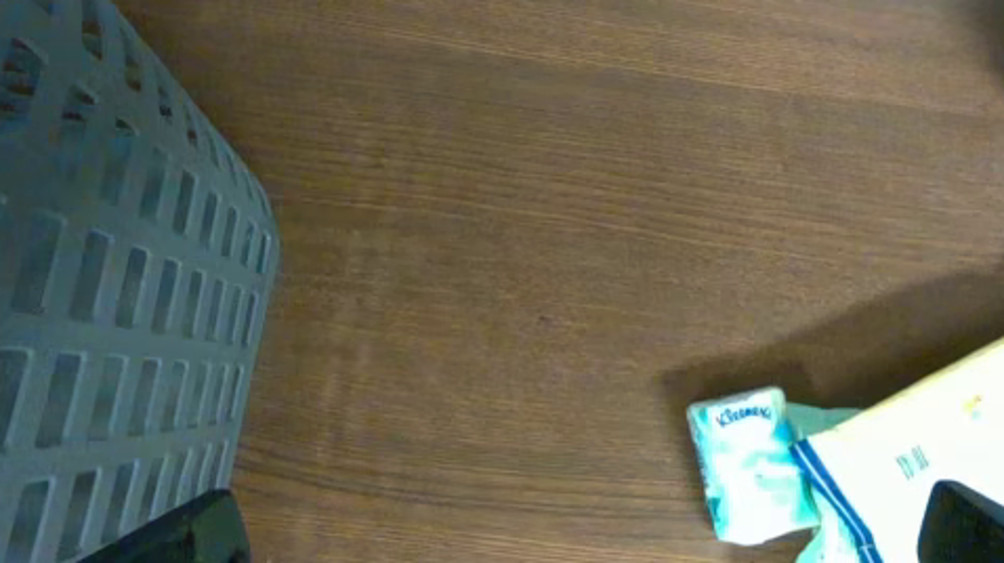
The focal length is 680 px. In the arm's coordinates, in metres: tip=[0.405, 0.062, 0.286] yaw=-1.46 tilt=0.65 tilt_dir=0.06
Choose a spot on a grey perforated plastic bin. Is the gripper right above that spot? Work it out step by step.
Grey perforated plastic bin: at (97, 232)
Going straight down, the gripper lands at: (565, 443)
Offset right in the image ≈ -0.145 m
Offset up in the image ≈ 0.068 m
Image right, in the arm's axes = (cos(yaw), sin(yaw)) = (cos(-1.46), sin(-1.46)) = (0.111, -0.994)
Image up, in the arm's axes = (-sin(yaw), cos(yaw)) = (0.994, 0.111)
Move = offset right × image right + offset up × image up = -0.145 × (0.111, -0.994) + 0.068 × (0.994, 0.111) = (0.051, 0.152) m
Target = tip + move = (0.405, 0.062) + (0.051, 0.152) = (0.456, 0.214) m
Distance to move = √(0.051² + 0.152²) = 0.160 m
Lined up (within 0.02 m)? 0.160 ≥ 0.02, so no
